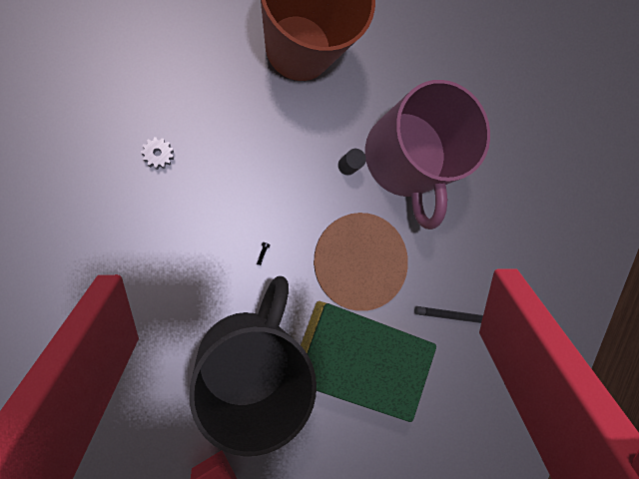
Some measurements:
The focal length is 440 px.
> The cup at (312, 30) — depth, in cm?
Approx. 41.9 cm.
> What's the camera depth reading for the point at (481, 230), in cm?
Approx. 45.0 cm.
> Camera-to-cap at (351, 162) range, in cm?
Approx. 39.4 cm.
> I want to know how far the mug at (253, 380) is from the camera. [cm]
Approx. 38.3 cm.
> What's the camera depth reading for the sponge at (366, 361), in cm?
Approx. 37.3 cm.
